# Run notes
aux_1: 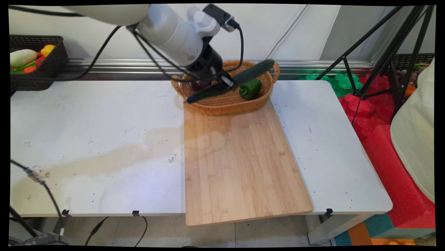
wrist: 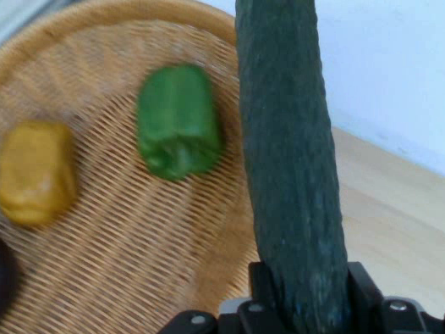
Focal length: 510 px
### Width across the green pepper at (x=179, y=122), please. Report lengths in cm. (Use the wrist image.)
approximately 6.1 centimetres

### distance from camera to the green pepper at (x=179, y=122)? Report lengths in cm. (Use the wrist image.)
approximately 37.4 centimetres

